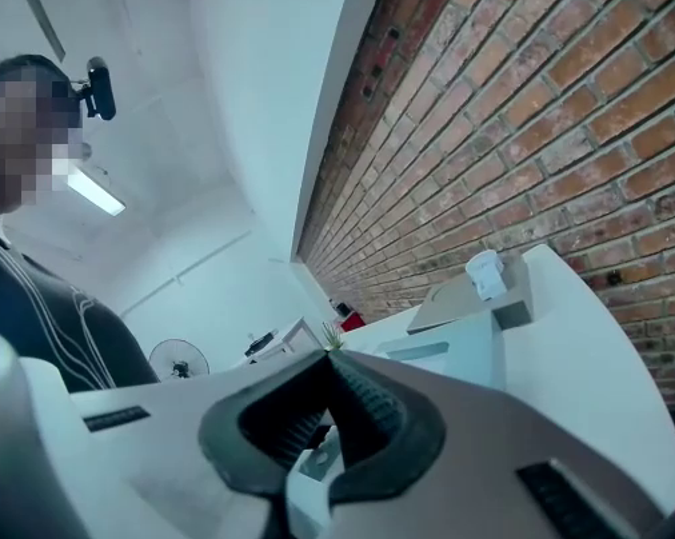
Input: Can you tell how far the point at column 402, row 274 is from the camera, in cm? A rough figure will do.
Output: around 93 cm
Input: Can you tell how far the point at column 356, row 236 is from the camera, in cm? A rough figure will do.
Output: around 108 cm
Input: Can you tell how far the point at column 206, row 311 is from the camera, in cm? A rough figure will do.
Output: around 231 cm
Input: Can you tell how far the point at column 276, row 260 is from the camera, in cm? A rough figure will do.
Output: around 260 cm
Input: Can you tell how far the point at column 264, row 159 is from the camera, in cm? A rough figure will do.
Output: around 110 cm
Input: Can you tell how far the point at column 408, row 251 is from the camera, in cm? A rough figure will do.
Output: around 79 cm
